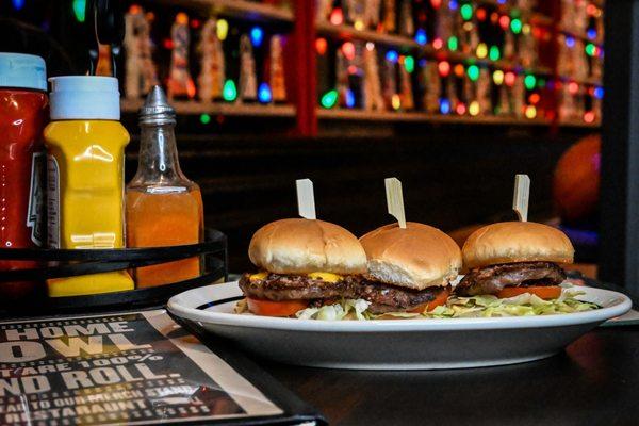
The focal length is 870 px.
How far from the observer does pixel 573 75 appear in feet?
27.8

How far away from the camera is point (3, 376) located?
67 centimetres

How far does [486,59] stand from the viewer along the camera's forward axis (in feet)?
21.8

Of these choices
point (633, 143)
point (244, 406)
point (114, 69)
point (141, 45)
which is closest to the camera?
point (244, 406)

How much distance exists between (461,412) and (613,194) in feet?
4.93

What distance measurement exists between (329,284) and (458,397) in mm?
215

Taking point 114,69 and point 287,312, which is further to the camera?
point 114,69

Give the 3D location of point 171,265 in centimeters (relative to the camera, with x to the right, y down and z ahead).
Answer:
(-18, 6, 104)

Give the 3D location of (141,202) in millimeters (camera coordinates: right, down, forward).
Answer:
(-212, -12, 1030)

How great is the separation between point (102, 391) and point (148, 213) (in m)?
0.44

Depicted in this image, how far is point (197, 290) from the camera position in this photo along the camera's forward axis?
92cm

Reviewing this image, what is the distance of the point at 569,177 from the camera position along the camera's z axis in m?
2.58

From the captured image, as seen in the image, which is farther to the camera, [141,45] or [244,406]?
[141,45]

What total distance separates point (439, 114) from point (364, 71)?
1.21 meters

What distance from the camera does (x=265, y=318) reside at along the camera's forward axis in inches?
28.1

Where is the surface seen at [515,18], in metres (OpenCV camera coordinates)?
(1.66, -1.64, 7.30)

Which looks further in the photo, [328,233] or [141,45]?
[141,45]

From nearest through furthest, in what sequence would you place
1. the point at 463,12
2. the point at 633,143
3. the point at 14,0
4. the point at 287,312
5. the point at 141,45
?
1. the point at 287,312
2. the point at 633,143
3. the point at 14,0
4. the point at 141,45
5. the point at 463,12

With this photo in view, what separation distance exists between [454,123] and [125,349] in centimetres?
558

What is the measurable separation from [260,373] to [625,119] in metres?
1.52

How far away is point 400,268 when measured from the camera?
85 centimetres

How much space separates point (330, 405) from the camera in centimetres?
63

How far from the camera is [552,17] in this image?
805 cm
